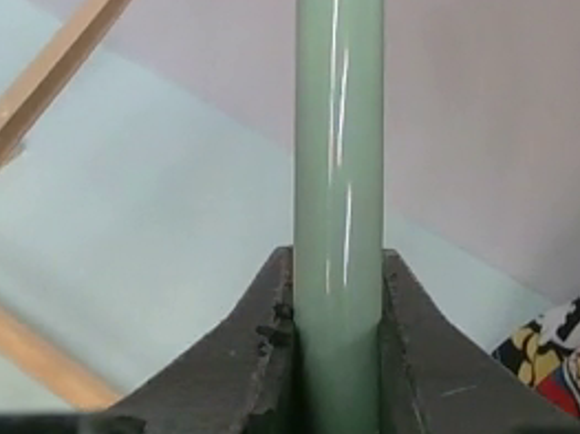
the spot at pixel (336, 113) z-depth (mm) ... 108
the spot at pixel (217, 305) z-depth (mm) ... 639
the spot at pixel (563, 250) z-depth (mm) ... 609
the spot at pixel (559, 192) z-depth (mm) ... 576
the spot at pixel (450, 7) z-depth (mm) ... 530
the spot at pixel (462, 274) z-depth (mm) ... 667
